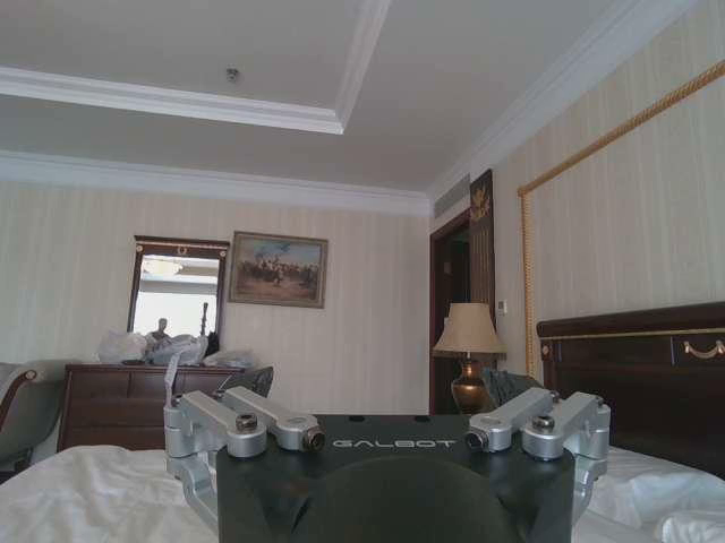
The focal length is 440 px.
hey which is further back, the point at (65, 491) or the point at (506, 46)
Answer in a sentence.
My answer is the point at (506, 46).

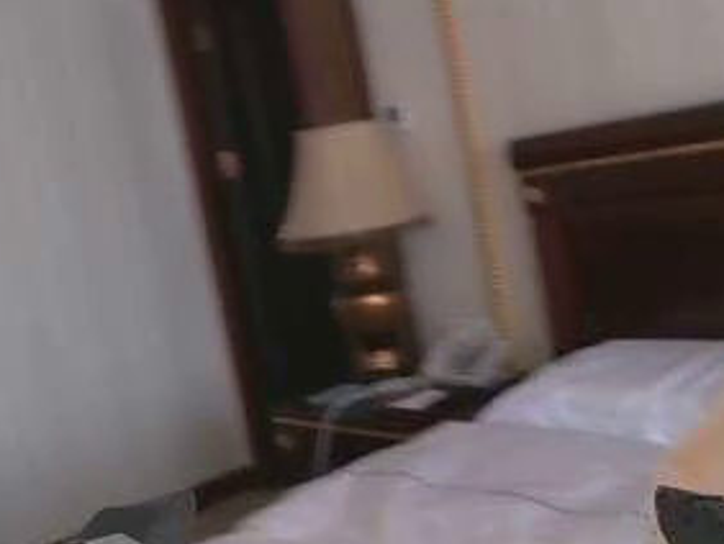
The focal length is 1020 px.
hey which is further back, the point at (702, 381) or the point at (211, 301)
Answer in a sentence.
My answer is the point at (211, 301).

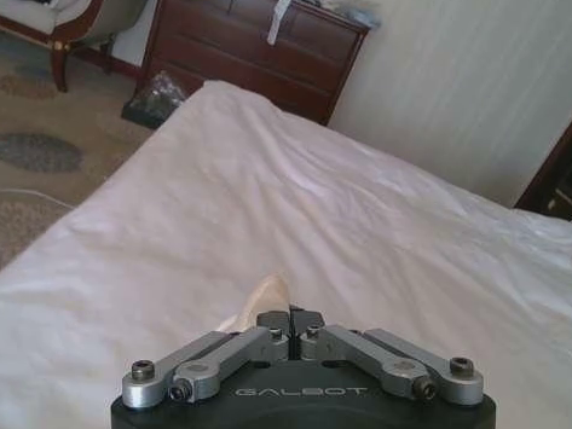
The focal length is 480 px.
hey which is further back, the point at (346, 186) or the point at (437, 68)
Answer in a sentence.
My answer is the point at (437, 68).

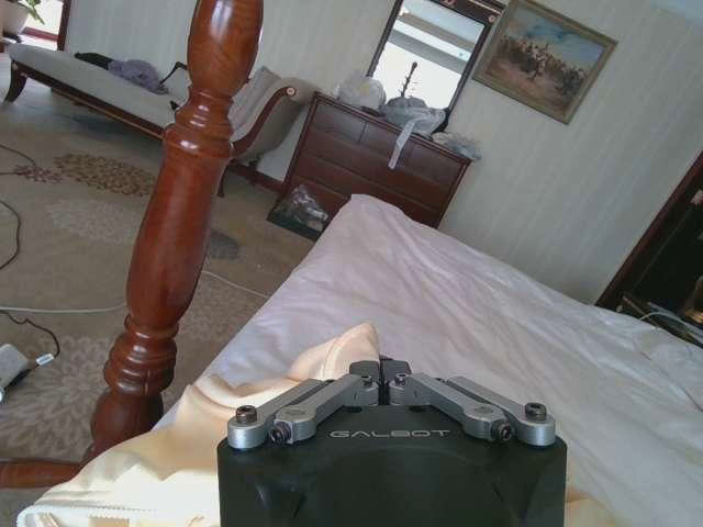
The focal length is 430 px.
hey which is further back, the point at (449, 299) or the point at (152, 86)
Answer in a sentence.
My answer is the point at (152, 86).

